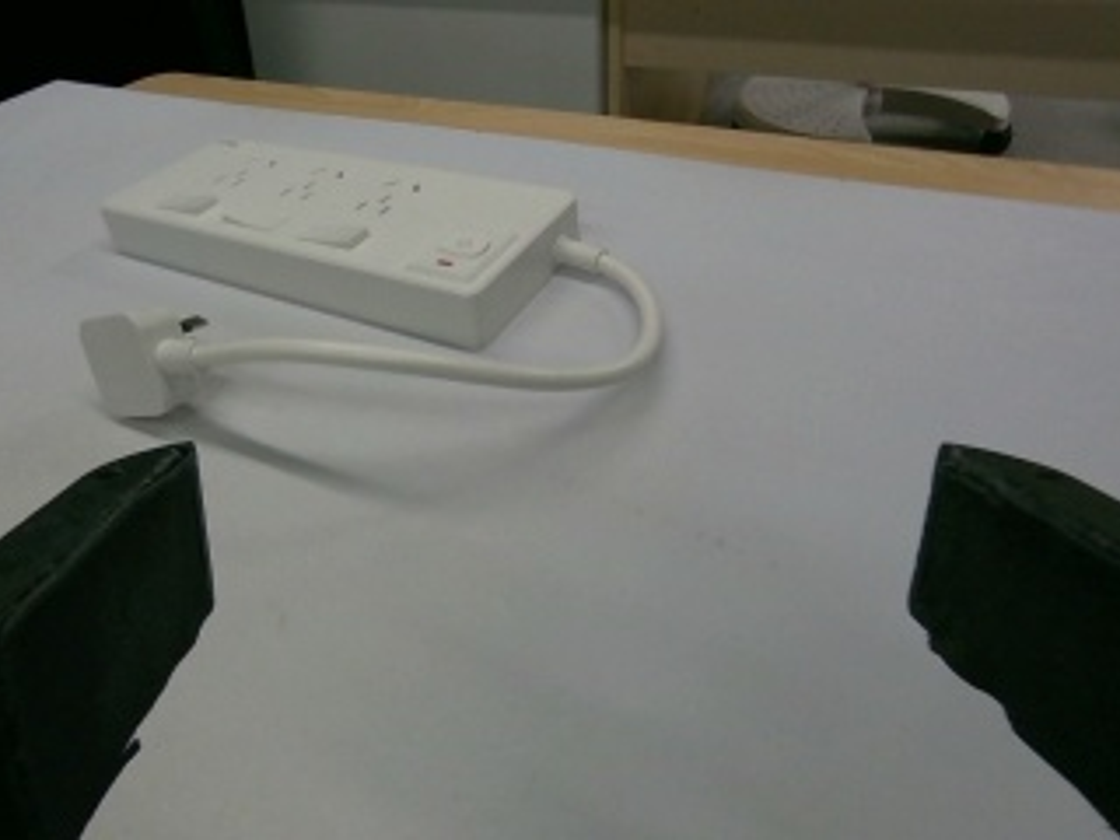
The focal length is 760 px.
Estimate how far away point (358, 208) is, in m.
0.33
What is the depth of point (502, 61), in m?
1.54
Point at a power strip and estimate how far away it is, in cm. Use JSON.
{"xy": [404, 246], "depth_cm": 29.5}
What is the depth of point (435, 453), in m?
0.24
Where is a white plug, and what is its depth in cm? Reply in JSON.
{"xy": [138, 341], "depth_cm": 24.4}
